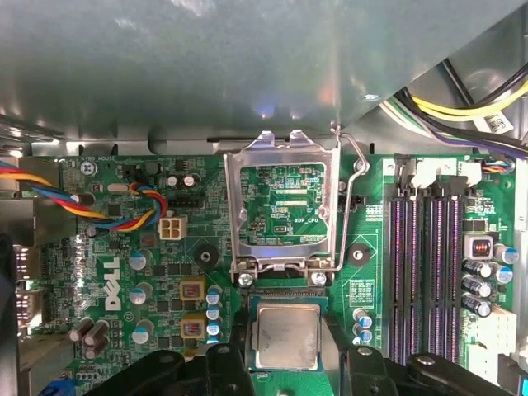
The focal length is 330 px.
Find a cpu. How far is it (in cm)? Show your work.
Location: (288, 334)
Opposite edges: (286, 370), (287, 303)
Size in pixels = √((287 - 286)² + (370 - 303)²) = 67 px
Actual size ≈ 3.4 cm
Distance = focal length · actual size / size in pixels = 330 · 3.4 / 67 = 16.7 cm
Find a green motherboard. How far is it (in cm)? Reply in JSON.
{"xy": [124, 248], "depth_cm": 15.8}
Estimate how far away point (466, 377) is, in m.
0.10
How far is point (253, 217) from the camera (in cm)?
15.9
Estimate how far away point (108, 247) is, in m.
0.16
